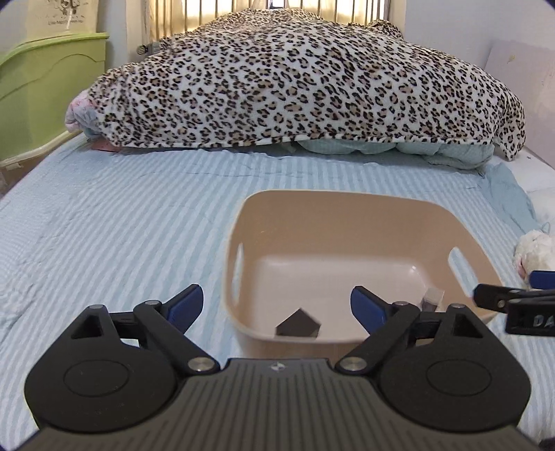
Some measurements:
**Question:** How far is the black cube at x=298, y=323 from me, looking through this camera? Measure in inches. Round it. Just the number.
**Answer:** 11

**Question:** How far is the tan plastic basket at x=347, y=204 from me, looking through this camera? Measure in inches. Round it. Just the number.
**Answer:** 13

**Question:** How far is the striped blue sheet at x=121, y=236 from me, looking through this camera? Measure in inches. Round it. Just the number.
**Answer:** 15

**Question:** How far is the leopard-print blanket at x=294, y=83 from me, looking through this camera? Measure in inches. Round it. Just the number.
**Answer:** 22

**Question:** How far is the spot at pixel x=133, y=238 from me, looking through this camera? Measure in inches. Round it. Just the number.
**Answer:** 15

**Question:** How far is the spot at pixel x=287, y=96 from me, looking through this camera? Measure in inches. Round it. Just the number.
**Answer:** 22

